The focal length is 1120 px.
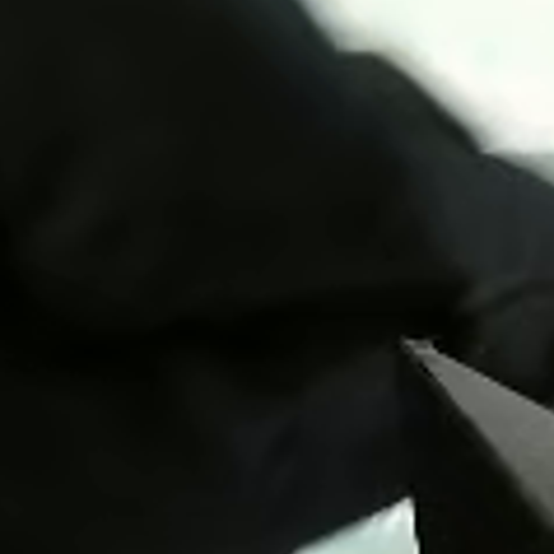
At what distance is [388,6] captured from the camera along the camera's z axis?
0.45m

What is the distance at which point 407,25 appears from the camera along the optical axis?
463mm

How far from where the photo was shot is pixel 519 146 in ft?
1.82

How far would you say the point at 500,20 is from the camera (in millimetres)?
517

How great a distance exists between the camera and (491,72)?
521mm
